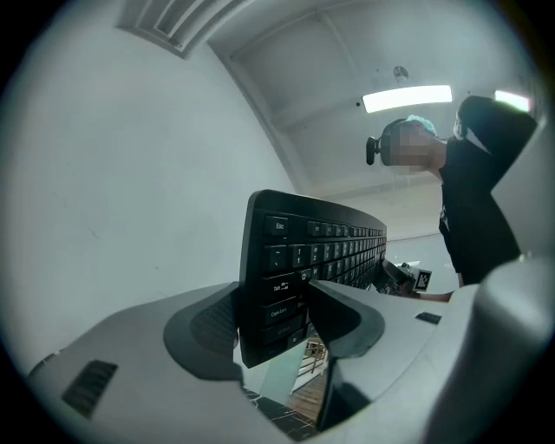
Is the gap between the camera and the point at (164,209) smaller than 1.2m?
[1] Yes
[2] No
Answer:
1
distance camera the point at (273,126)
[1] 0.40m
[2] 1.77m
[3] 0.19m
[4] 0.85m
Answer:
2
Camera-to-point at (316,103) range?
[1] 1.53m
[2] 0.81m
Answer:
1
